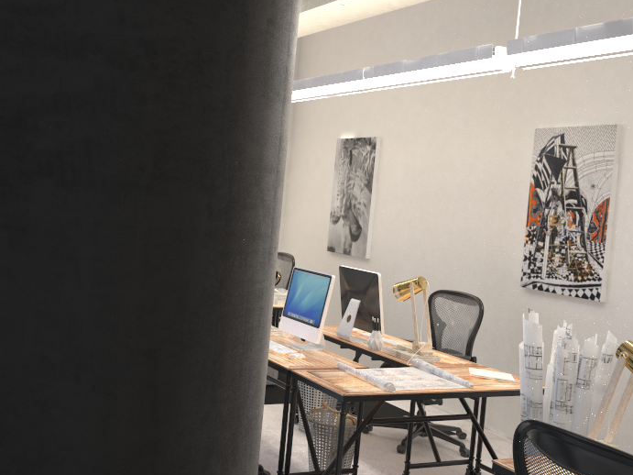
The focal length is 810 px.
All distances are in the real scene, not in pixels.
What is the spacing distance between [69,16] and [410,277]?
6.75 m

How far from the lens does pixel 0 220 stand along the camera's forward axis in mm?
765

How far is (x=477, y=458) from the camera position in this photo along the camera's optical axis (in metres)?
5.06

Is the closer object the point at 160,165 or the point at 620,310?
the point at 160,165

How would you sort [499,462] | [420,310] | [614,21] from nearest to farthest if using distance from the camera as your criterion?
[499,462] < [614,21] < [420,310]

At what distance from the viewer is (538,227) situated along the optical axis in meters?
6.06

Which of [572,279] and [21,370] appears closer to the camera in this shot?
[21,370]

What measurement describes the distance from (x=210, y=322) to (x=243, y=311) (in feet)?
0.19

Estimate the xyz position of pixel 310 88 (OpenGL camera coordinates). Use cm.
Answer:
(-5, 109, -594)

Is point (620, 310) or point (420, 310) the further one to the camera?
point (420, 310)

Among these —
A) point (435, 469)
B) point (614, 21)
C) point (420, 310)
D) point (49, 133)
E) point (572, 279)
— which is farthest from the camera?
point (420, 310)

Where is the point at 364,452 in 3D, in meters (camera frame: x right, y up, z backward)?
(0.31, -1.43, -5.50)

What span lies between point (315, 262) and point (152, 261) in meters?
8.05

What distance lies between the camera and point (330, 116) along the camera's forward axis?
28.8ft

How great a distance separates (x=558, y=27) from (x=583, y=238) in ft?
5.24

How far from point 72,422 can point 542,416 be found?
12.3ft

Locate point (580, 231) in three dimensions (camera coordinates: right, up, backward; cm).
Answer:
(181, 4, -573)

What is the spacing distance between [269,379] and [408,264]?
268cm

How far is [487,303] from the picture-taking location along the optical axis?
6538 mm

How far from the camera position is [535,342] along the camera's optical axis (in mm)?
4140

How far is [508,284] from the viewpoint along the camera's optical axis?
20.8 feet

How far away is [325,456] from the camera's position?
16.3 ft

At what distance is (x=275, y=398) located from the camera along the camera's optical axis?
22.1 feet
